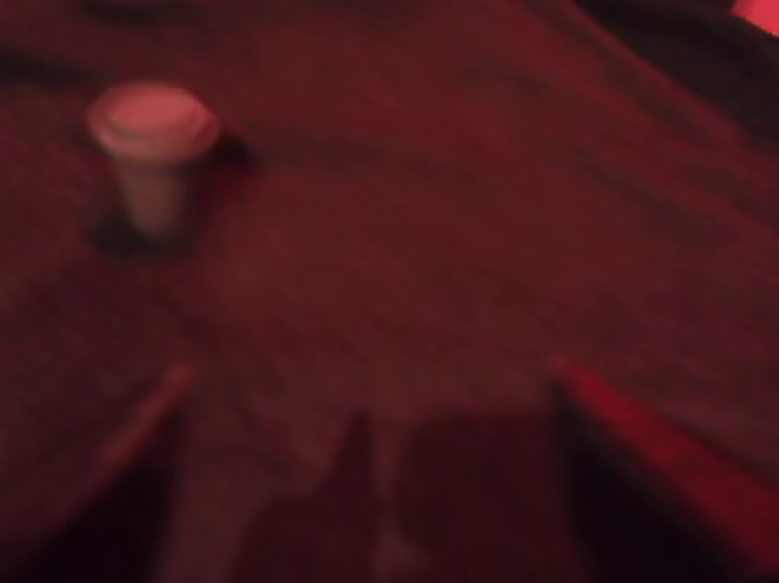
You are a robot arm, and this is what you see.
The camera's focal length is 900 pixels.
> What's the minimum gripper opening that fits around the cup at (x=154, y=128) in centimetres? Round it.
3 centimeters
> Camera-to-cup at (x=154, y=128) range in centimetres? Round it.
27 centimeters
